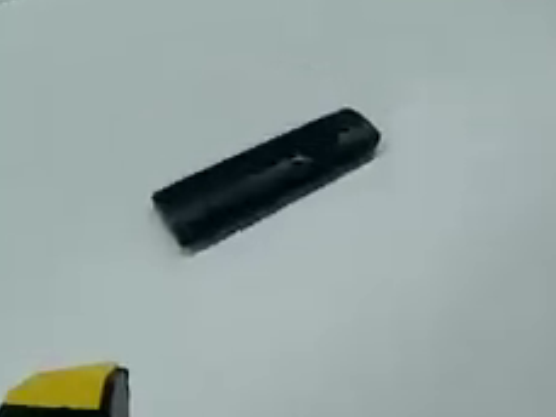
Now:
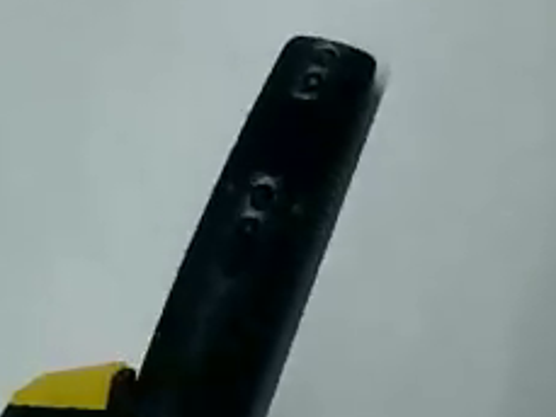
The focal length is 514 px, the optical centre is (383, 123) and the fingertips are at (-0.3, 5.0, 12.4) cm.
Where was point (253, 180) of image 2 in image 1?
[294, 155]
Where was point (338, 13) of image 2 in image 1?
[387, 112]
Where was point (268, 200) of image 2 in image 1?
[294, 167]
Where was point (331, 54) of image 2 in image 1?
[363, 124]
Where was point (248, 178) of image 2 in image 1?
[285, 151]
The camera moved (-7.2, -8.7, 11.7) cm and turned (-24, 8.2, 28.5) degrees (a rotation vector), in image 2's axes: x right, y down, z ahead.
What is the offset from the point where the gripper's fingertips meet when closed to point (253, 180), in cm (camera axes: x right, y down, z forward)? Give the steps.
In image 1: (294, 155)
Lens distortion: small
Corrected for the turn = (294, 155) rotated by (24, -8.2, -28.5) degrees = (185, 1)
Disparity in y = 1 - 180 = -179 px
Pixels from centre = 1 - 123 = -122 px
Depth = (focal length · move down - pixels from centre · move ahead) / disparity = (514 · (-8.7) - (-122) · 11.7) / (-179) = (-4471.8 - (-1427.4)) / (-179) = -3044.4 / (-179) = 17.0 cm
Right of the camera = (x - centre x) · depth / focal length = (253 - 383) · 17.0 / 514 = -4.3 cm
Down from the camera = (y - centre y) · depth / focal length = (180 - 123) · 17.0 / 514 = 1.9 cm
Offset = (right, down, depth) - fingertips = (-4.3, 1.9, 17.0) - (-0.3, 5.0, 12.4) = (-4.0, -3.1, 4.6) cm
Between the fingers? no
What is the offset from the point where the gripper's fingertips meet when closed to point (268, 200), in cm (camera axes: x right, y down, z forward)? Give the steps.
In image 1: (294, 167)
Lens distortion: small
Corrected for the turn = (294, 167) rotated by (24, -8.2, -28.5) degrees = (193, 13)
Disparity in y = 13 - 200 = -187 px
Pixels from centre = 13 - 123 = -110 px
Depth = (focal length · move down - pixels from centre · move ahead) / disparity = (514 · (-8.7) - (-110) · 11.7) / (-187) = (-4471.8 - (-1287)) / (-187) = -3184.8 / (-187) = 17.0 cm
Right of the camera = (x - centre x) · depth / focal length = (268 - 383) · 17.0 / 514 = -3.8 cm
Down from the camera = (y - centre y) · depth / focal length = (200 - 123) · 17.0 / 514 = 2.5 cm
Offset = (right, down, depth) - fingertips = (-3.8, 2.5, 17.0) - (-0.3, 5.0, 12.4) = (-3.5, -2.5, 4.6) cm
Between the fingers? no
